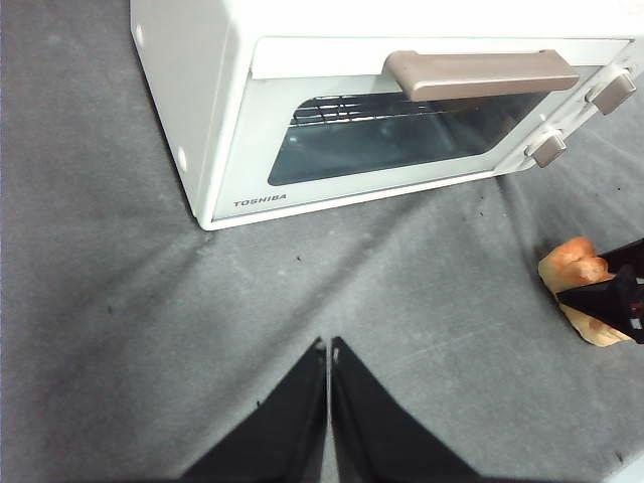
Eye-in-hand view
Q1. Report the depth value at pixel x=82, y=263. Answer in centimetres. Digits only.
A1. 32.5

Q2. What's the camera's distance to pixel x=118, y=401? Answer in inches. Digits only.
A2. 11.5

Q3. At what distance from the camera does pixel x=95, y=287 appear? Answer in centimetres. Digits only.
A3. 32.0

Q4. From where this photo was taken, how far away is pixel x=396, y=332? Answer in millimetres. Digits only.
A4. 384

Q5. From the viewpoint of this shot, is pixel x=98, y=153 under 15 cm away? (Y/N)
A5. N

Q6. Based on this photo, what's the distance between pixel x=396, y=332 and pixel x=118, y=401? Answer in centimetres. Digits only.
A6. 21.3

